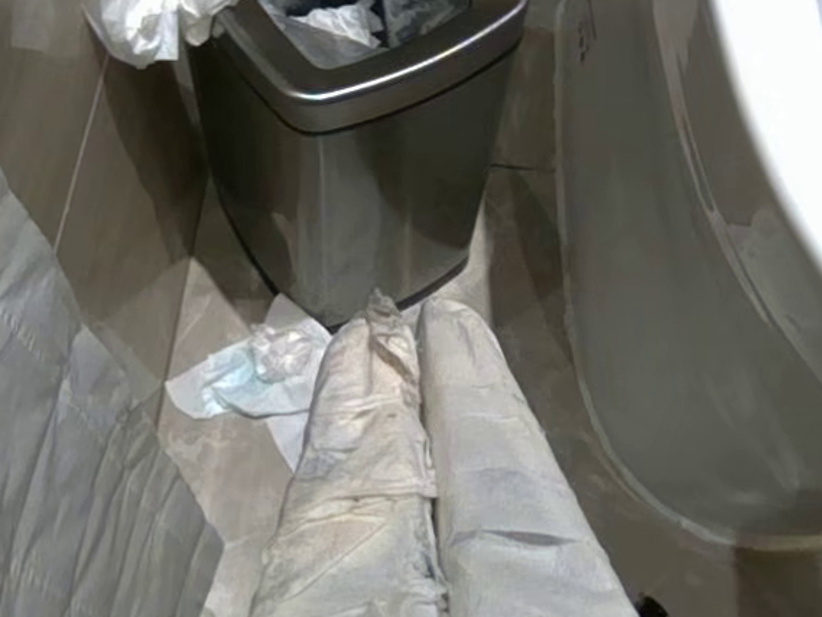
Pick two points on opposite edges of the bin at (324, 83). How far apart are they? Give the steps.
Actual size ≈ 21.1 cm
Edges: (198, 97), (512, 63)
Size in pixels = √((512 − 198)² + (97 − 63)²) = 316 px
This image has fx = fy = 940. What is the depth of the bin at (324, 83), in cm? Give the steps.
Distance = focal length × actual size / size in pixels = 940 × 21.1 / 316 = 62.8 cm
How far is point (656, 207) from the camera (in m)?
0.613
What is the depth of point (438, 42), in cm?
55.3
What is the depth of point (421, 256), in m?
0.763
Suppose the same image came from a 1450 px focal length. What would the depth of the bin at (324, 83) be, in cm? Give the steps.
Distance = focal length × actual size / size in pixels = 1450 × 21.1 / 316 = 96.8 cm
